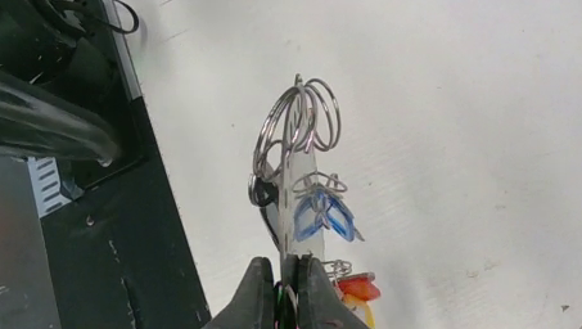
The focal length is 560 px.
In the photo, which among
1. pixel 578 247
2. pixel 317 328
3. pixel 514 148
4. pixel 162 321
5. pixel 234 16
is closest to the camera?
pixel 317 328

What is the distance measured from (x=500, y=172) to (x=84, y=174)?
0.34 metres

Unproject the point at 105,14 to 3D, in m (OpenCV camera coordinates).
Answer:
(-0.179, -0.144, 0.547)

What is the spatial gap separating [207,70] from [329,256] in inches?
7.96

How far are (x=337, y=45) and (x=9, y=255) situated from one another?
34.0 cm

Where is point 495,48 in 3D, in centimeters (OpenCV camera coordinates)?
(15.6, -8.8, 42.9)

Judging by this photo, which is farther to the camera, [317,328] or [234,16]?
[234,16]

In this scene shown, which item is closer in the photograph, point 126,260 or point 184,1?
point 126,260

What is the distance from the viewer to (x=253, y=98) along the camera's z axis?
0.47 m

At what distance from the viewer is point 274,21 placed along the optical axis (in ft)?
1.62

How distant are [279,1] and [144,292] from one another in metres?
0.27

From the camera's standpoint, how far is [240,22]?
0.50 meters

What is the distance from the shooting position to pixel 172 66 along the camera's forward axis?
1.661 feet

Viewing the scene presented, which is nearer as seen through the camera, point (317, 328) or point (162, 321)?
point (317, 328)

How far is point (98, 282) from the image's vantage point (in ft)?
1.48

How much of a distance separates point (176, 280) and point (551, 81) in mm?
321

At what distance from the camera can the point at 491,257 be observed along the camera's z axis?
37.6cm

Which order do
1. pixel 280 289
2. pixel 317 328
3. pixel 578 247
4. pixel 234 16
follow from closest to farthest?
1. pixel 317 328
2. pixel 280 289
3. pixel 578 247
4. pixel 234 16

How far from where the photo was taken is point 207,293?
424mm

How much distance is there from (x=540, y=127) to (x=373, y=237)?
0.14 meters

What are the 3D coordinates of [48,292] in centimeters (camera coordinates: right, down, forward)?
(-20.6, 10.9, 46.4)

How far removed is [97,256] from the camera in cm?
46.1

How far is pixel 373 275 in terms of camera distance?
388 mm
